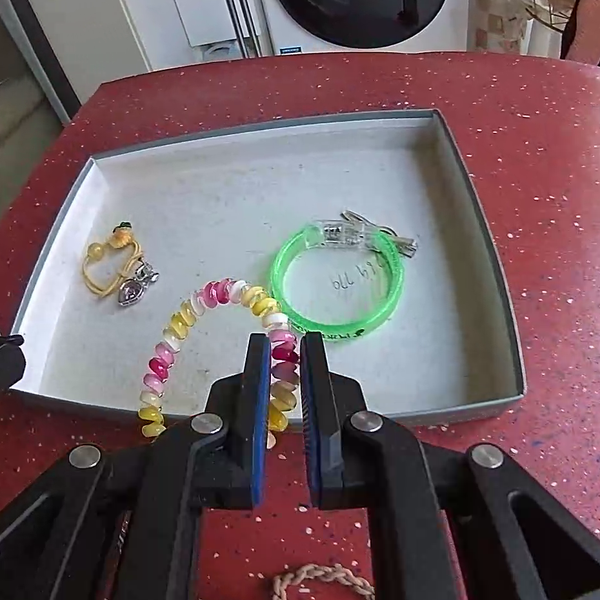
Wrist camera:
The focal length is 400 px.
Input: With the gripper at the image centre, which of its sides is more likely to bump the silver pendant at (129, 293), right or left?
A. left B. right
Output: A
Input: To set a cup down right next to the silver pendant, which side of the image should it go on, left or right?
A. right B. left
Output: B
